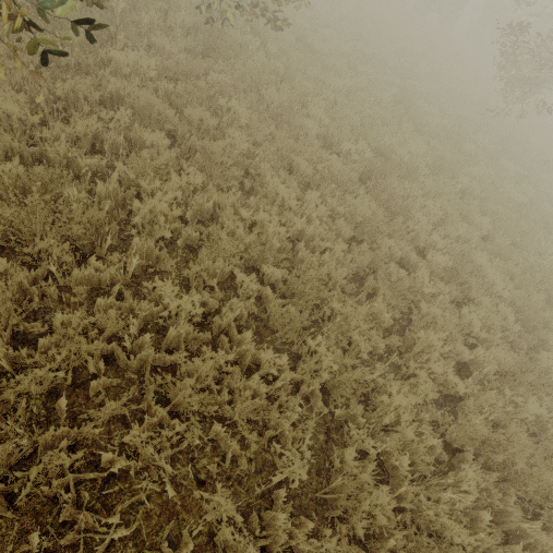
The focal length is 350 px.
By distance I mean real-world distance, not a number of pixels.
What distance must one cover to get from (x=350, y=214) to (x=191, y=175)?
9.53ft

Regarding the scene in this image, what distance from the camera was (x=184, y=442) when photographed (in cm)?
307

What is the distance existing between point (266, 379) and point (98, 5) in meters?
4.32

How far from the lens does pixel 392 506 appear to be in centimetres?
330

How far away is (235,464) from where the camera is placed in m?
3.31

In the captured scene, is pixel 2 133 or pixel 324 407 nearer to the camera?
pixel 324 407

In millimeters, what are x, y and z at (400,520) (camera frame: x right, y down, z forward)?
(1313, 2581, 3567)

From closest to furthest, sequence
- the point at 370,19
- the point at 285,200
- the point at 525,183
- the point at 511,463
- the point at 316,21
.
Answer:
the point at 511,463 → the point at 285,200 → the point at 525,183 → the point at 316,21 → the point at 370,19

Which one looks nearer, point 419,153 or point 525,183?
point 419,153

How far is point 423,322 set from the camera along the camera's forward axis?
17.5ft

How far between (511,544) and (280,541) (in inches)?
117

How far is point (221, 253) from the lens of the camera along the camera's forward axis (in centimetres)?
437

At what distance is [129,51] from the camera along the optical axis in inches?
242

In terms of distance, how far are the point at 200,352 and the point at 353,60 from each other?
39.3 feet

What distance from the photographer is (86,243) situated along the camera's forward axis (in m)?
4.00

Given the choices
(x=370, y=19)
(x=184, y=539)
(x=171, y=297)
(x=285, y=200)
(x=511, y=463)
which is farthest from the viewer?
(x=370, y=19)

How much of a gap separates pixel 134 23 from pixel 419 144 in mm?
7575

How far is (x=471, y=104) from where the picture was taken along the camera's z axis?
54.9ft

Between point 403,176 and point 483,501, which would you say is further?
point 403,176

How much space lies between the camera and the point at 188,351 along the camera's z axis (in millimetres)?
3828

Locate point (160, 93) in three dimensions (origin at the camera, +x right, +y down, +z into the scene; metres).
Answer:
(-2.07, -3.28, 6.43)

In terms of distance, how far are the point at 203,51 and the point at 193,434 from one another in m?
8.77

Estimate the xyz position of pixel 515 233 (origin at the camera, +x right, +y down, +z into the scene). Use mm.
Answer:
(5853, -1033, 8449)
